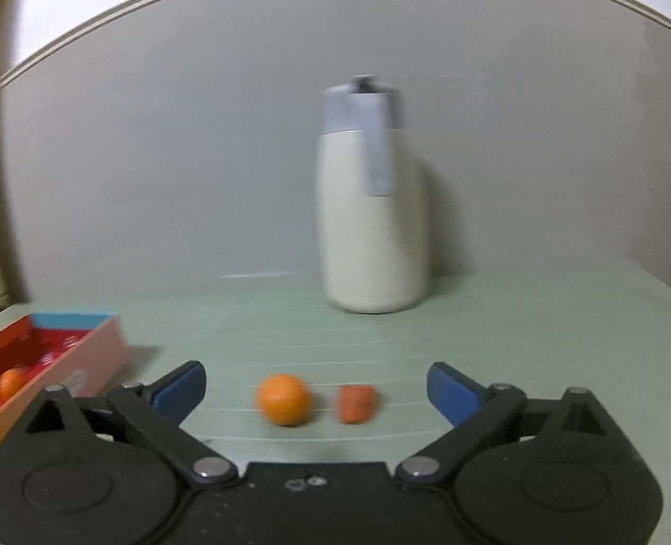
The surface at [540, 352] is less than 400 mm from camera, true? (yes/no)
yes

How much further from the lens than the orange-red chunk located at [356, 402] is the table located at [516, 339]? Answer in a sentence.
The table located at [516, 339] is more remote from the camera than the orange-red chunk located at [356, 402] by 82 mm.

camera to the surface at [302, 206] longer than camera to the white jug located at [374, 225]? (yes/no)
yes

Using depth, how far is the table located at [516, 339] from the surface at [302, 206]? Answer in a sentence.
The 3D distance between the table located at [516, 339] and the surface at [302, 206] comes to 344 mm.

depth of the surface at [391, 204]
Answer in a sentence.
The z-distance from the camera to the surface at [391, 204] is 369 mm.

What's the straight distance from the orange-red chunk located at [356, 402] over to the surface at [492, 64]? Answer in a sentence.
Measured point to point, the orange-red chunk located at [356, 402] and the surface at [492, 64] are 505 mm apart.

